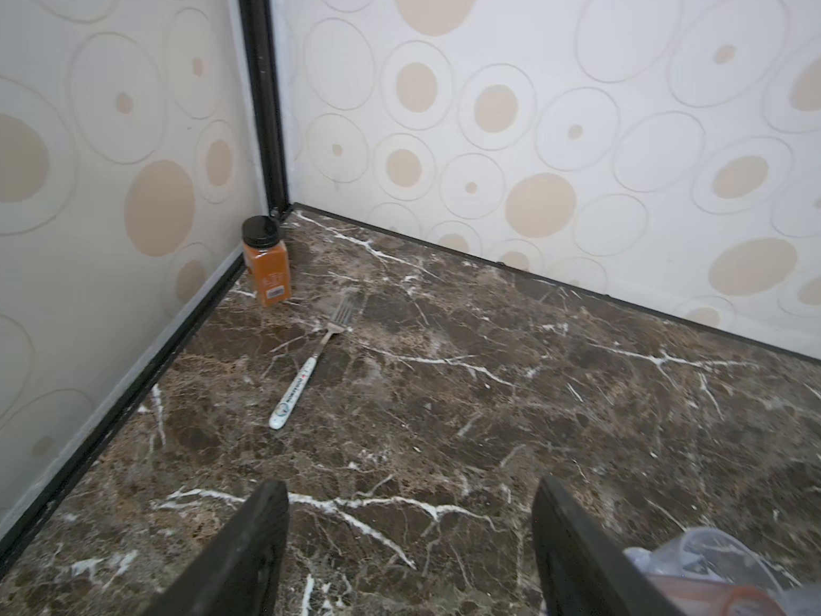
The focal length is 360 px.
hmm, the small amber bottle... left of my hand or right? Left.
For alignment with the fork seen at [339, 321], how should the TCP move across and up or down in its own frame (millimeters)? Left by 86 mm, down by 150 mm.
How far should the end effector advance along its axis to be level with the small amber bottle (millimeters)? 332 mm.
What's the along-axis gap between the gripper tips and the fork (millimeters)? 350 mm.
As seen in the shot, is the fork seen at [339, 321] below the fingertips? No.
